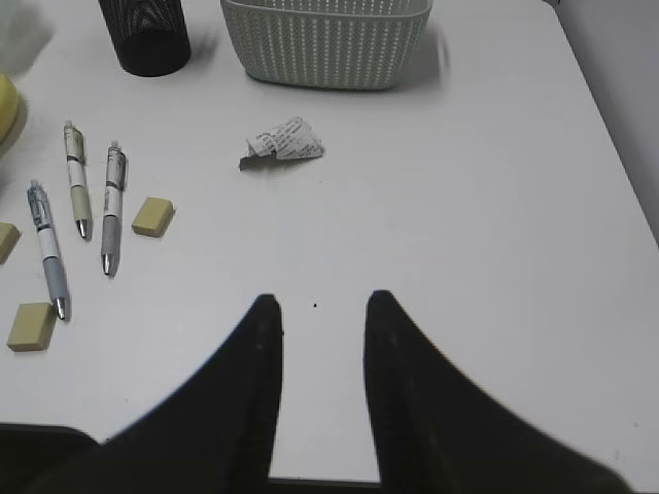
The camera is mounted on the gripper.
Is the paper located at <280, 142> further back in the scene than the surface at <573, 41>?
no
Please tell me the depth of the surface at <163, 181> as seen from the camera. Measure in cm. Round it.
around 43 cm
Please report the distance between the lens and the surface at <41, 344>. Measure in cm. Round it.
around 34 cm
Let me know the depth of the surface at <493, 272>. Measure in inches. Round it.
around 15 in
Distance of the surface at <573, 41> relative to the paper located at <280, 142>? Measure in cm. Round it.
around 38 cm
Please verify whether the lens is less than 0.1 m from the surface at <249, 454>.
yes
